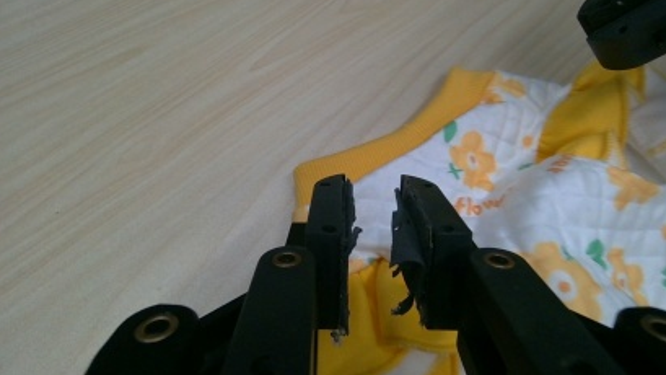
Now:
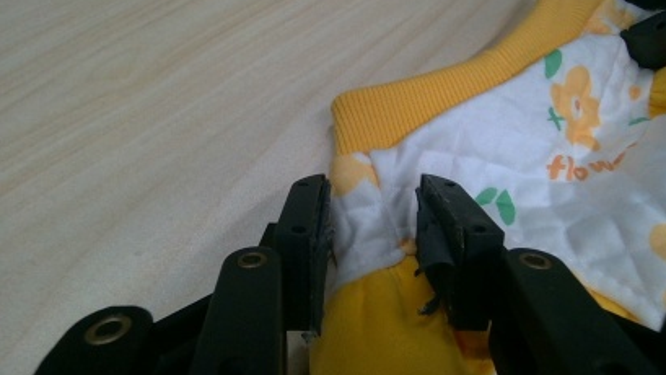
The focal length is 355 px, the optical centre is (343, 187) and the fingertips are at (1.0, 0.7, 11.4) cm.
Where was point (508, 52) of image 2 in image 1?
[421, 125]
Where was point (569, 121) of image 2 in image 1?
[466, 171]
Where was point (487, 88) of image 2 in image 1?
[402, 153]
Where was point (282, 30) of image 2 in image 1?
[259, 113]
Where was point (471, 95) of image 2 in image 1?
[390, 159]
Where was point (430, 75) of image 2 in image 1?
[365, 145]
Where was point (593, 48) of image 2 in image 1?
[482, 115]
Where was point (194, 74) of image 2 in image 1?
[195, 152]
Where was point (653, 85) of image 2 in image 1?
[542, 135]
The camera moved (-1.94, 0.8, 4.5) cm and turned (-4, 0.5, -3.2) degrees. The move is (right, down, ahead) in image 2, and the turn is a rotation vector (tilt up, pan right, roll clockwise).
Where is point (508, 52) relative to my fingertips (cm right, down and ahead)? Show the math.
In image 1: (421, 125)
Lens distortion: small
With the camera's turn undone = (421, 125) rotated by (4, -0.5, 3.2) degrees = (423, 104)
Shift in x = 423 - 508 = -85 px
Pixels from centre = 423 - 343 = 80 px
Depth = (focal length * move right - pixels from centre * move ahead) / shift = (355 * (-1.94) - 80 * 4.5) / (-85) = (-688.7 - 360) / (-85) = -1048.7 / (-85) = 12.3 cm
Right of the camera = (x - centre x) * depth / focal length = (508 - 343) * 12.3 / 355 = 5.7 cm
Down from the camera = (y - centre y) * depth / focal length = (52 - 187) * 12.3 / 355 = -4.7 cm
Offset = (right, down, depth) - fingertips = (5.7, -4.7, 12.3) - (1.0, 0.7, 11.4) = (4.7, -5.4, 0.9) cm
If I closed now, would that point be between the fingertips? no
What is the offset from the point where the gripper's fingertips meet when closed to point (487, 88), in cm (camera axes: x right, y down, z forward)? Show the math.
In image 1: (402, 153)
Lens distortion: small
With the camera's turn undone = (402, 153) rotated by (4, -0.5, 3.2) degrees = (402, 131)
Shift in x = 402 - 487 = -85 px
Pixels from centre = 402 - 343 = 59 px
Depth = (focal length * move right - pixels from centre * move ahead) / shift = (355 * (-1.94) - 59 * 4.5) / (-85) = (-688.7 - 265.5) / (-85) = -954.2 / (-85) = 11.2 cm
Right of the camera = (x - centre x) * depth / focal length = (487 - 343) * 11.2 / 355 = 4.5 cm
Down from the camera = (y - centre y) * depth / focal length = (88 - 187) * 11.2 / 355 = -3.1 cm
Offset = (right, down, depth) - fingertips = (4.5, -3.1, 11.2) - (1.0, 0.7, 11.4) = (3.5, -3.8, -0.2) cm
If I closed now, would that point be between the fingertips? no
